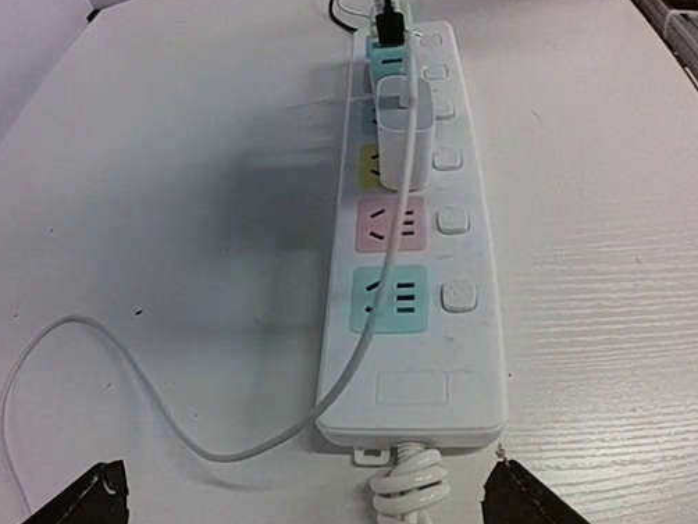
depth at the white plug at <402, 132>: 21.2 cm
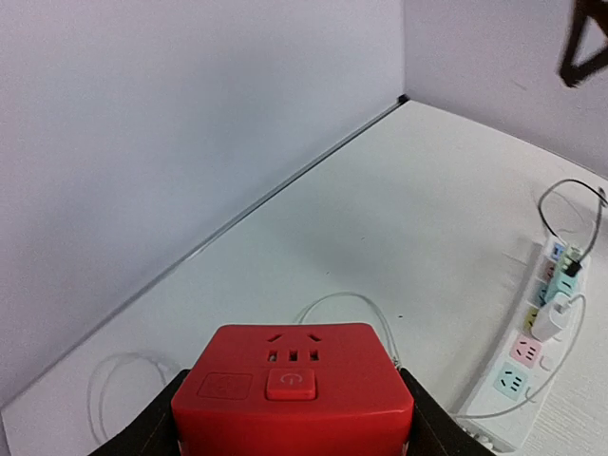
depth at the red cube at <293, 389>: 7.1 cm
